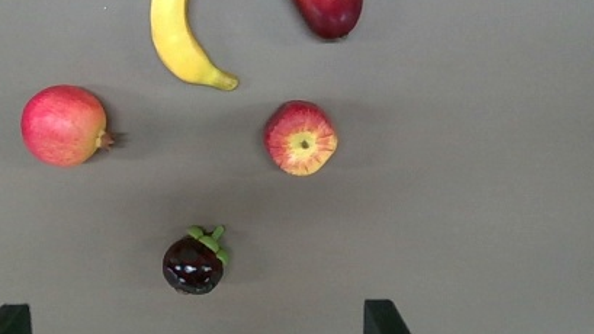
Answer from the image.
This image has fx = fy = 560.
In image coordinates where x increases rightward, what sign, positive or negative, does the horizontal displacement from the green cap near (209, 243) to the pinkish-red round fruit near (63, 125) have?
negative

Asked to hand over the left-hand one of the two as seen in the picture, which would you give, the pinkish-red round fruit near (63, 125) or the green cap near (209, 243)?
the pinkish-red round fruit

